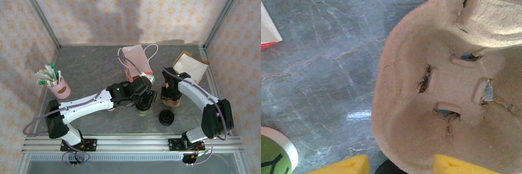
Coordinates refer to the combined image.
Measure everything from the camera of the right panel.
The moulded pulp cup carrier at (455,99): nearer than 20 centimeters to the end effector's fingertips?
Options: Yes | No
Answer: Yes
